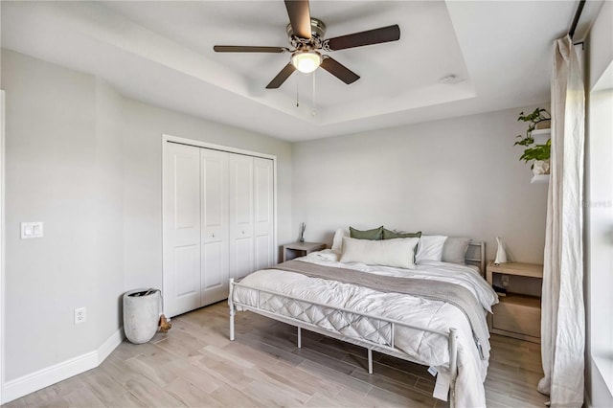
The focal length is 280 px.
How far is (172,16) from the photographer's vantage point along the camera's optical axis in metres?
1.98

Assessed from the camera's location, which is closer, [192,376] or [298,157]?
[192,376]

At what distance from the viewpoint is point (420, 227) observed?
3818 mm

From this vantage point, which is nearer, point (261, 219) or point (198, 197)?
point (198, 197)

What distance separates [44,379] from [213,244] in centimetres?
198

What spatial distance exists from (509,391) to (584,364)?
1.69 ft

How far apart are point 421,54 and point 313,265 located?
225 centimetres

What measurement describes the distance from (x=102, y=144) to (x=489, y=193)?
4079mm

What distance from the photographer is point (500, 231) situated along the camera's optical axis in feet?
10.8

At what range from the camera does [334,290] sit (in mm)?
2338

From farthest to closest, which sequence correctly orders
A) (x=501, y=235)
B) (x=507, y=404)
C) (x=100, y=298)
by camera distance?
(x=501, y=235) > (x=100, y=298) > (x=507, y=404)

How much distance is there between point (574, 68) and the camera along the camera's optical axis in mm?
1778

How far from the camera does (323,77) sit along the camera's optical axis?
116 inches

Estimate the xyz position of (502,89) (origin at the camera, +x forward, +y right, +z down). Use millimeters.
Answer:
(2703, 1860, -1087)

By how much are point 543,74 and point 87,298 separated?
14.0ft

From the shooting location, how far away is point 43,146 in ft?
7.03

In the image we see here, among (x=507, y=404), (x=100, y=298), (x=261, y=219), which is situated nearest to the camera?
(x=507, y=404)

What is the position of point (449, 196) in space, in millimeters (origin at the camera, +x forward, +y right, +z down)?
(3629, 1826, -92)

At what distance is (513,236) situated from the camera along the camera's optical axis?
3.21 metres

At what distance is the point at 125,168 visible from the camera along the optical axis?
9.58 feet

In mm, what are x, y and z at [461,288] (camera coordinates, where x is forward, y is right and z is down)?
(2295, 1247, 683)

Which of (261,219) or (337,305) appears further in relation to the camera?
(261,219)

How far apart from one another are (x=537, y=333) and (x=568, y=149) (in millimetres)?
1919
